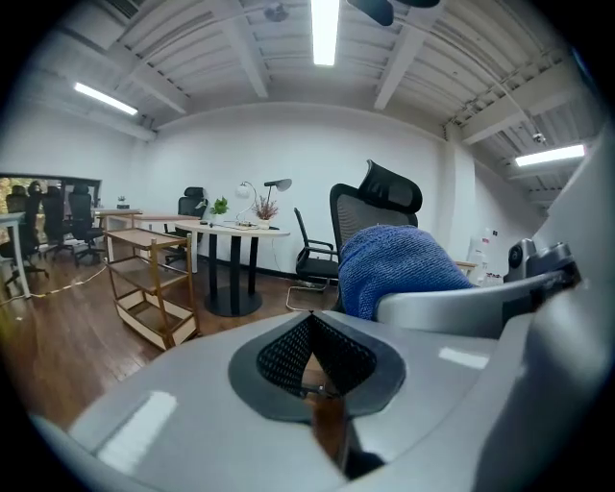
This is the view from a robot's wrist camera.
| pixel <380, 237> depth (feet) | 0.3 |
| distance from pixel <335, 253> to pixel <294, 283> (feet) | 3.1 |
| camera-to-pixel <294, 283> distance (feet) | 6.3 |
